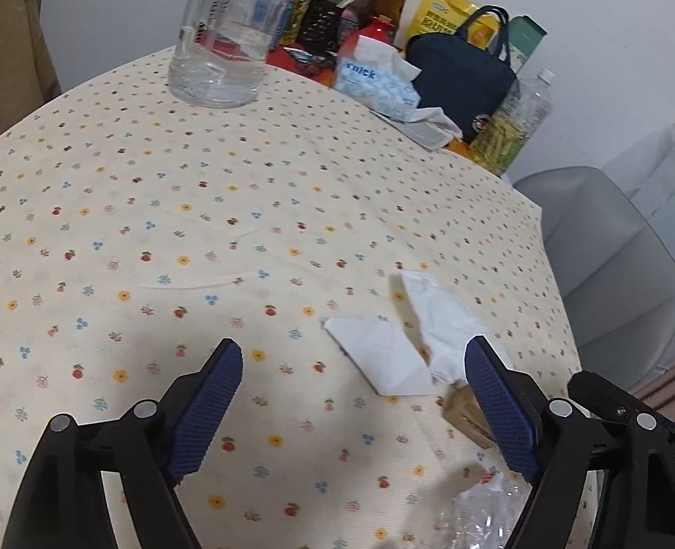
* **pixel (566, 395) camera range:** 0.263 m
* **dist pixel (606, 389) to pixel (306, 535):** 0.174 m
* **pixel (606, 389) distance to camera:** 0.129 m
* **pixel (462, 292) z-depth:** 0.293 m
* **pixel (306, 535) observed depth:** 0.129 m
